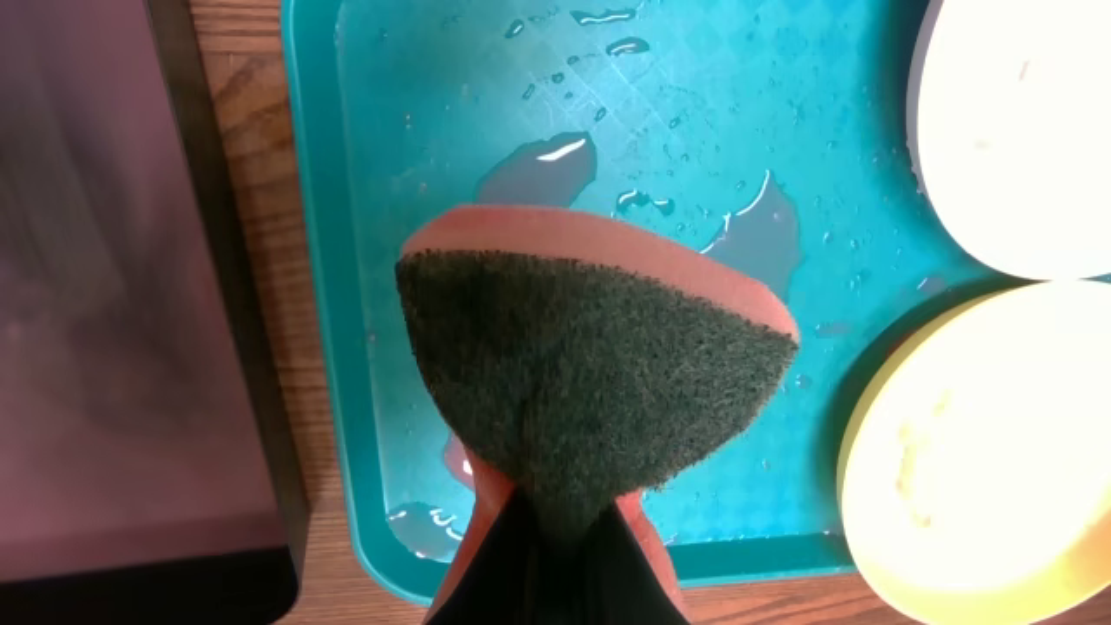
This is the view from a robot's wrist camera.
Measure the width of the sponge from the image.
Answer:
4.3 cm.
